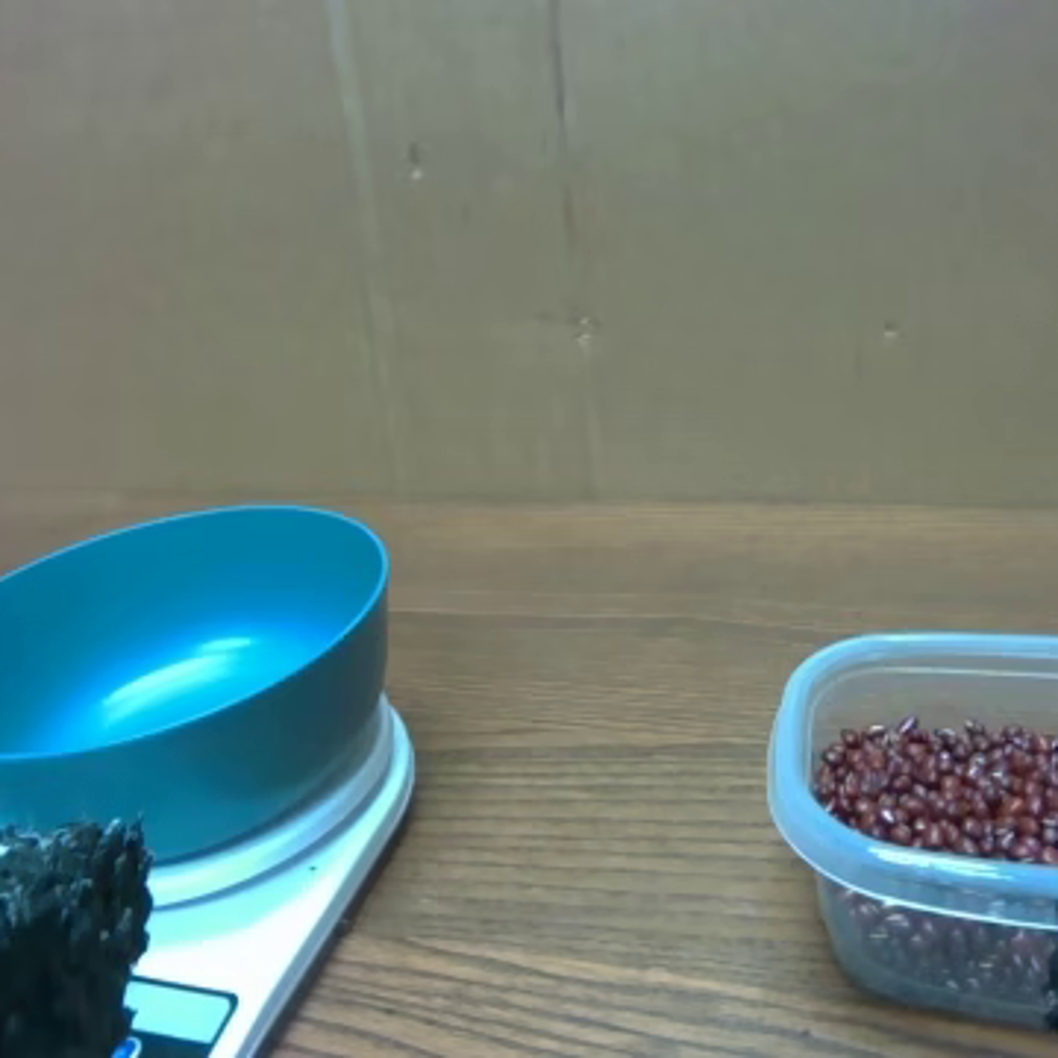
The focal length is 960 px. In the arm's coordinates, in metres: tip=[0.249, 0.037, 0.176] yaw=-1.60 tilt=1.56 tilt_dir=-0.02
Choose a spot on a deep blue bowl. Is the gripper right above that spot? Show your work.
Deep blue bowl: at (145, 680)
Spot straight below the gripper: below the picture
Error right in the picture ≈ -0.214 m
Error up in the picture ≈ 0.263 m
Picture right, in the arm's axes = (cos(yaw), sin(yaw)) = (cos(-1.60), sin(-1.60)) = (-0.029, -1.000)
Picture up, in the arm's axes = (-sin(yaw), cos(yaw)) = (1.000, -0.029)
Move = error right · picture right + error up · picture up = -0.214 · (-0.029, -1.000) + 0.263 · (1.000, -0.029) = (0.269, 0.206) m
New position = tip + move = (0.249, 0.037) + (0.269, 0.206) = (0.518, 0.243) m
Length of the move = √(0.269² + 0.206²) = 0.339 m
Lined up (within 0.02 m)? 0.339 ≥ 0.02, so no
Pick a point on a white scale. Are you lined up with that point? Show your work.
White scale: at (257, 897)
Spot straight below the gripper: below the picture
Error right in the picture ≈ -0.133 m
Error up in the picture ≈ 0.160 m
Picture right, in the arm's axes = (cos(yaw), sin(yaw)) = (cos(-1.60), sin(-1.60)) = (-0.029, -1.000)
Picture up, in the arm's axes = (-sin(yaw), cos(yaw)) = (1.000, -0.029)
Move = error right · picture right + error up · picture up = -0.133 · (-0.029, -1.000) + 0.160 · (1.000, -0.029) = (0.164, 0.128) m
New position = tip + move = (0.249, 0.037) + (0.164, 0.128) = (0.413, 0.165) m
Length of the move = √(0.164² + 0.128²) = 0.208 m
Lined up (within 0.02 m)? 0.208 ≥ 0.02, so no
